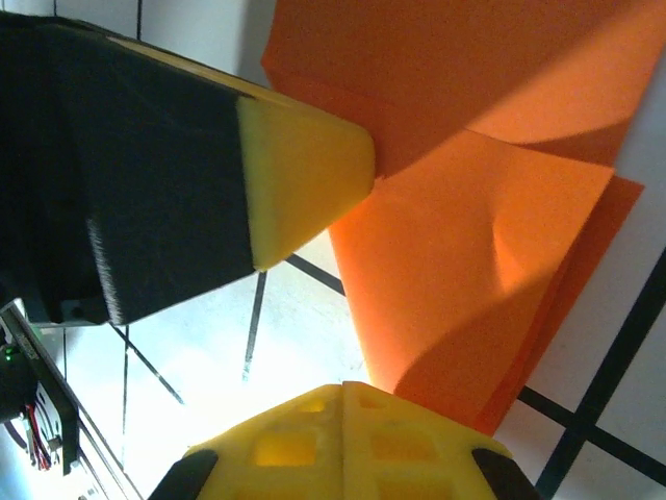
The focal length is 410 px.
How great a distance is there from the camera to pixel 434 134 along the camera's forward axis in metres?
0.095

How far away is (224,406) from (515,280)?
0.135 meters

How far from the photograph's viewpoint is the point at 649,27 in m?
0.068

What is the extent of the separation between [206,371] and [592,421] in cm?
14.6

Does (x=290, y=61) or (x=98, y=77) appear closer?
(x=98, y=77)

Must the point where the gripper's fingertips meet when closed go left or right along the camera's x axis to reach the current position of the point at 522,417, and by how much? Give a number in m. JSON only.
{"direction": "right", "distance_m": 0.041}

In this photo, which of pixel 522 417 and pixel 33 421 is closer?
pixel 522 417

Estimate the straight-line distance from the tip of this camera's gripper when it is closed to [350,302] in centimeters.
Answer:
3.3

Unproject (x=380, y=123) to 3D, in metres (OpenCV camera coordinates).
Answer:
(0.012, -0.033, 0.104)

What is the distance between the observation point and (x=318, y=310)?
0.424 ft

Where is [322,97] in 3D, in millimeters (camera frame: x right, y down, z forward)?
(-3, -44, 114)

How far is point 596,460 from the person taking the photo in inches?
3.29

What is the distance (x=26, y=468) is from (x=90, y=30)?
59.1 cm

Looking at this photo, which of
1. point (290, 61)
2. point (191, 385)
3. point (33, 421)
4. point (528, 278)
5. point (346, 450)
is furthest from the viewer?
point (33, 421)

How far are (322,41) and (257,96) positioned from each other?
45 millimetres

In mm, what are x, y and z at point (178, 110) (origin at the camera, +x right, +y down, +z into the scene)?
(-27, -25, 72)

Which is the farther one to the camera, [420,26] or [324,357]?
[324,357]

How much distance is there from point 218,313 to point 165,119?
10.7 centimetres

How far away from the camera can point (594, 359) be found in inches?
3.19

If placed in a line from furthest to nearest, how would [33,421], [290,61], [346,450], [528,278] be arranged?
[33,421] > [290,61] > [528,278] > [346,450]

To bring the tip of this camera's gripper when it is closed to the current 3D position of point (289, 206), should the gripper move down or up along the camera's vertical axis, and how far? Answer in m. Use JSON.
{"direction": "up", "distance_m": 0.044}

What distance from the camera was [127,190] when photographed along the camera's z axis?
0.076 meters

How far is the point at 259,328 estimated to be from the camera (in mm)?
150

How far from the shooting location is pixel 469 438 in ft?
0.216

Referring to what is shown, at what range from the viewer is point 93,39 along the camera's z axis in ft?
0.220

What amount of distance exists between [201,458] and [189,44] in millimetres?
145

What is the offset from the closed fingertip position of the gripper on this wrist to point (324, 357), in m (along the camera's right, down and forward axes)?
(-0.005, -0.002, 0.038)
